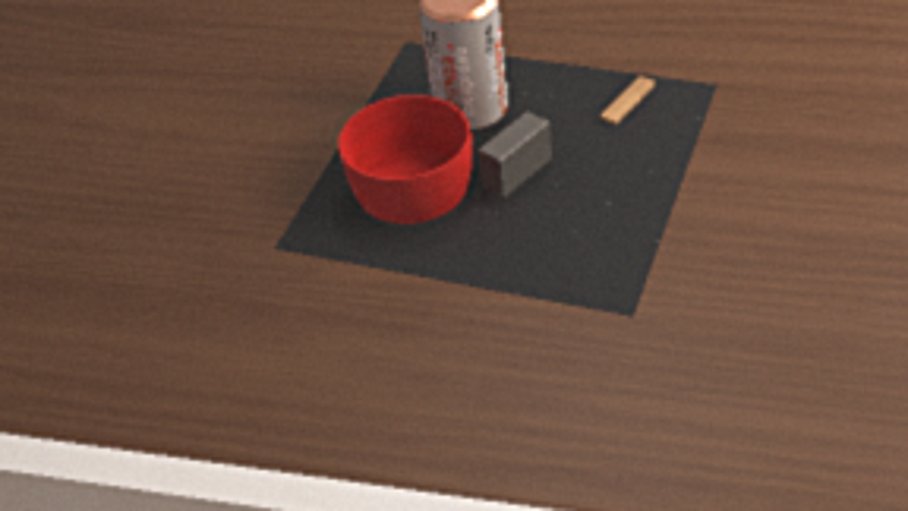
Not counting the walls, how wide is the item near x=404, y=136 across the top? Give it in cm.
10.4 cm
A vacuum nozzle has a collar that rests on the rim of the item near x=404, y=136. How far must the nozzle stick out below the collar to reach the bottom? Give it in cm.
5.2 cm
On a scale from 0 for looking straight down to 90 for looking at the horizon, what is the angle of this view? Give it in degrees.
46 degrees
